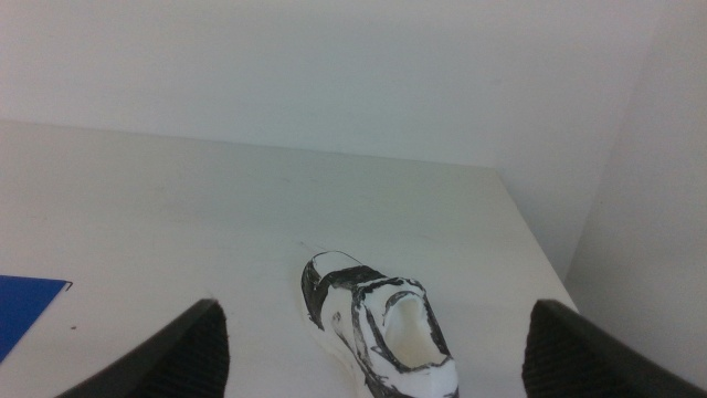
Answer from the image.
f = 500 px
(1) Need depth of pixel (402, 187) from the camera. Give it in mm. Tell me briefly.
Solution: 593 mm from the camera.
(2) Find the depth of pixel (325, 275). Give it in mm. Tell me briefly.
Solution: Roughly 355 mm from the viewpoint.
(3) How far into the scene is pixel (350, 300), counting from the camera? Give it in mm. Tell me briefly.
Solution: About 295 mm.
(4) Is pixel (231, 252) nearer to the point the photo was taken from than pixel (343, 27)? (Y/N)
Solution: Y.
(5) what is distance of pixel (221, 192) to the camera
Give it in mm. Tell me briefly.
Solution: I'd say 536 mm.
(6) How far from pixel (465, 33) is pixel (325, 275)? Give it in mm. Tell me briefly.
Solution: roughly 371 mm
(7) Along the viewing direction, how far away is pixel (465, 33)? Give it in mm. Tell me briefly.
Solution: Roughly 584 mm from the viewpoint.
